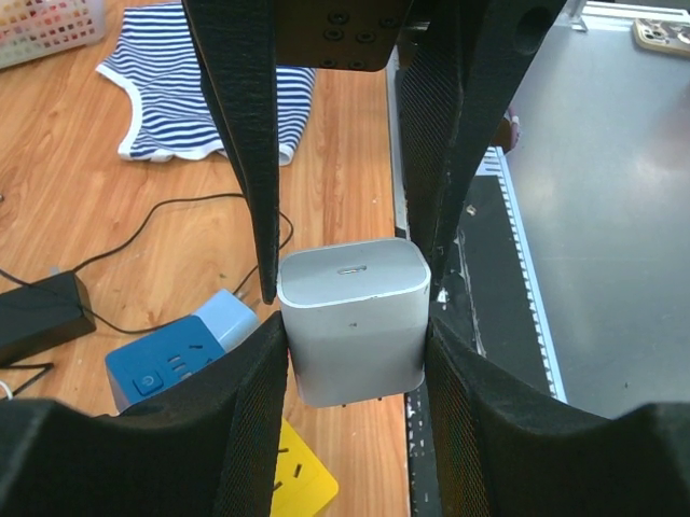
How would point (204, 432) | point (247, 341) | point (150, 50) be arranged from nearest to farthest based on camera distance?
point (204, 432) → point (247, 341) → point (150, 50)

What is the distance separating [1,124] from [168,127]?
177 mm

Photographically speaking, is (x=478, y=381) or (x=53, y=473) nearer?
(x=53, y=473)

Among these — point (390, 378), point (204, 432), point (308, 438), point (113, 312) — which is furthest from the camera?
point (113, 312)

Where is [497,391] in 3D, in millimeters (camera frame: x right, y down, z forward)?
(28, 25, 85)

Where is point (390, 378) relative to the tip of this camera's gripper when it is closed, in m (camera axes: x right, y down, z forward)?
(0.009, 0.016, -0.009)

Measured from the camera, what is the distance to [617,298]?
42.0cm

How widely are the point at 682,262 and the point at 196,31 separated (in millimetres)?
515

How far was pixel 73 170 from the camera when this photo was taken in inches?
18.59

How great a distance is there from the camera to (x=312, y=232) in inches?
17.55

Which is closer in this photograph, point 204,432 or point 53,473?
point 53,473

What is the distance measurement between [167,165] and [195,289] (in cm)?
15.5

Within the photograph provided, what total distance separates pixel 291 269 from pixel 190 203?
35.7cm

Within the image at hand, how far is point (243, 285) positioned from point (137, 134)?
0.721 ft

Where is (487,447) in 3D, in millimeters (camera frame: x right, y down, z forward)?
(23, 30, 72)

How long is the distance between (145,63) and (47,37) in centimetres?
10.6

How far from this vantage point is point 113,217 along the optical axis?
443mm

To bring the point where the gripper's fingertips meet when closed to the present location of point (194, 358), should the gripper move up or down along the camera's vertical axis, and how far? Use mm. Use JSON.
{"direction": "down", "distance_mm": 39}

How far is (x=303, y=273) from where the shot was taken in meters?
0.13

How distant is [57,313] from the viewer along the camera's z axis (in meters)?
0.35

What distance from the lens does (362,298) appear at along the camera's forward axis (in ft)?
0.40

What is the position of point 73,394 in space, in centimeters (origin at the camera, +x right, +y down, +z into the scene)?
(-20.0, 10.1, 34.7)

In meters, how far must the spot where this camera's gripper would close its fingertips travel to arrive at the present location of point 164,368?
0.17

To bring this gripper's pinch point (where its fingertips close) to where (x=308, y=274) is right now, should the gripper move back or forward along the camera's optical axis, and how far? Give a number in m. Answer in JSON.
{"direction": "back", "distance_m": 0.019}

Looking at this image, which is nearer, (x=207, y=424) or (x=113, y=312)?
(x=207, y=424)

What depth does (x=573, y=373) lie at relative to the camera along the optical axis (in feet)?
1.24

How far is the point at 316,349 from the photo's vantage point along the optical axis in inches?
5.06
